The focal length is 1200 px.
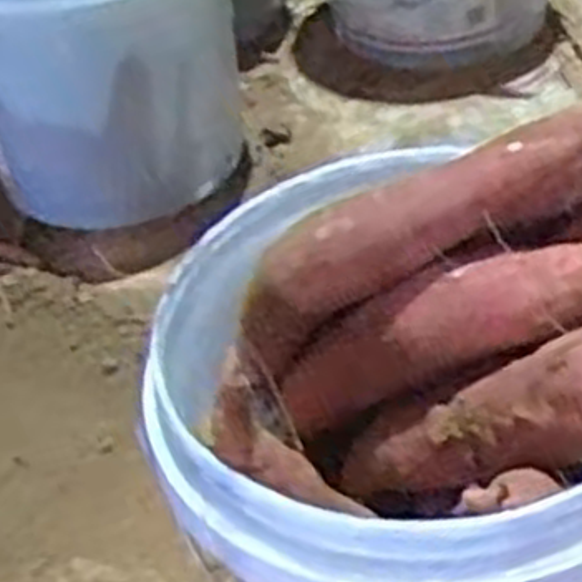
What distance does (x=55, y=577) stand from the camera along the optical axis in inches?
24.16

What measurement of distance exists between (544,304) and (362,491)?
127mm

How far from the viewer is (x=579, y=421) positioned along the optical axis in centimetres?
37.7

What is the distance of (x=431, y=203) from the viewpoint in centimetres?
41.6

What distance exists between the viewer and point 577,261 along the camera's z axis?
15.73 inches

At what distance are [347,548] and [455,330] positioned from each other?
0.323 feet

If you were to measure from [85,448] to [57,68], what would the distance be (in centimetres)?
23.9

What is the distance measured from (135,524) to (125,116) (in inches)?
11.25

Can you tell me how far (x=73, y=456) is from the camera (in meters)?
0.683

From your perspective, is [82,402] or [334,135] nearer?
[82,402]

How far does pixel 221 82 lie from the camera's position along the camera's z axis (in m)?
0.852

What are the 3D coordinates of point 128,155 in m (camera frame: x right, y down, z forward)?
(-0.109, -0.092, 0.820)

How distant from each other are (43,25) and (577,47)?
1.444 feet

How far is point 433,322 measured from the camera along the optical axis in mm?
431

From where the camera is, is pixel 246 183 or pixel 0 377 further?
pixel 246 183

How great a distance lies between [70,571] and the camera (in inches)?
24.23

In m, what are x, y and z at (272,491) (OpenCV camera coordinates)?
(-0.005, 0.062, 0.371)

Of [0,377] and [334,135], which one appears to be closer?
[0,377]

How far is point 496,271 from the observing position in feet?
1.369

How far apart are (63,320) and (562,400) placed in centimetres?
44.7

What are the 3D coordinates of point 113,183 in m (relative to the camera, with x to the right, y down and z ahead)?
(-0.119, -0.073, 0.822)
